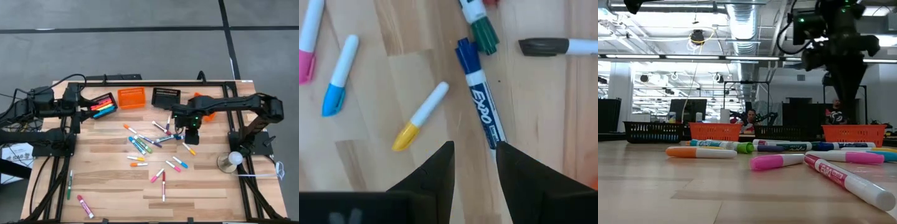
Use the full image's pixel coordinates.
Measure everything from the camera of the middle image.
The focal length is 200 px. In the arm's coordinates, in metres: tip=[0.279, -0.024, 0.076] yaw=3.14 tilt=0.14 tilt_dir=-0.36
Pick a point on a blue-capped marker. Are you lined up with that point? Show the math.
Blue-capped marker: pixel (478, 102)
Going straight down, the gripper lands at: (479, 109)
Gap right in the image ≈ 0.000 m
Gap up in the image ≈ 0.006 m
Image right, in the arm's axes = (cos(yaw), sin(yaw)) = (cos(3.14), sin(3.14)) = (-1.000, 0.002)
Image up, in the arm's axes = (-sin(yaw), cos(yaw)) = (-0.002, -1.000)
Move = gap right × image right + gap up × image up = 0.000 × (-1.000, 0.002) + 0.006 × (-0.002, -1.000) = (0.000, -0.006) m
New position = tip + move = (0.279, -0.024) + (0.000, -0.006) = (0.279, -0.030) m
Distance to move = √(0.000² + (-0.006)²) = 0.006 m
Lined up (within 0.02 m)? 0.006 < 0.02, so yes
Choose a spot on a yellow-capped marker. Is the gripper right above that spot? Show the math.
Yellow-capped marker: pixel (419, 118)
Going straight down, the gripper lands at: (479, 109)
Gap right in the image ≈ -0.056 m
Gap up in the image ≈ -0.014 m
Image right, in the arm's axes = (cos(yaw), sin(yaw)) = (cos(3.14), sin(3.14)) = (-1.000, 0.002)
Image up, in the arm's axes = (-sin(yaw), cos(yaw)) = (-0.002, -1.000)
Move = gap right × image right + gap up × image up = -0.056 × (-1.000, 0.002) + (-0.014) × (-0.002, -1.000) = (0.056, 0.014) m
New position = tip + move = (0.279, -0.024) + (0.056, 0.014) = (0.335, -0.010) m
Distance to move = √(0.056² + 0.014²) = 0.058 m
Lined up (within 0.02 m)? 0.058 ≥ 0.02, so no
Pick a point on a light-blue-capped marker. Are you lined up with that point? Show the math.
Light-blue-capped marker: pixel (339, 78)
Going straight down, the gripper lands at: (479, 109)
Gap right in the image ≈ -0.131 m
Gap up in the image ≈ 0.024 m
Image right, in the arm's axes = (cos(yaw), sin(yaw)) = (cos(3.14), sin(3.14)) = (-1.000, 0.002)
Image up, in the arm's axes = (-sin(yaw), cos(yaw)) = (-0.002, -1.000)
Move = gap right × image right + gap up × image up = -0.131 × (-1.000, 0.002) + 0.024 × (-0.002, -1.000) = (0.131, -0.024) m
New position = tip + move = (0.279, -0.024) + (0.131, -0.024) = (0.410, -0.048) m
Distance to move = √(0.131² + (-0.024)²) = 0.133 m
Lined up (within 0.02 m)? 0.133 ≥ 0.02, so no
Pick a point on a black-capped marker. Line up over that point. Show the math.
Black-capped marker: pixel (573, 46)
Going straight down, the gripper lands at: (479, 109)
Gap right in the image ≈ 0.073 m
Gap up in the image ≈ 0.052 m
Image right, in the arm's axes = (cos(yaw), sin(yaw)) = (cos(3.14), sin(3.14)) = (-1.000, 0.002)
Image up, in the arm's axes = (-sin(yaw), cos(yaw)) = (-0.002, -1.000)
Move = gap right × image right + gap up × image up = 0.073 × (-1.000, 0.002) + 0.052 × (-0.002, -1.000) = (-0.073, -0.052) m
New position = tip + move = (0.279, -0.024) + (-0.073, -0.052) = (0.206, -0.076) m
Distance to move = √((-0.073)² + (-0.052)²) = 0.090 m
Lined up before the move (within 0.02 m)? 0.090 ≥ 0.02, so no
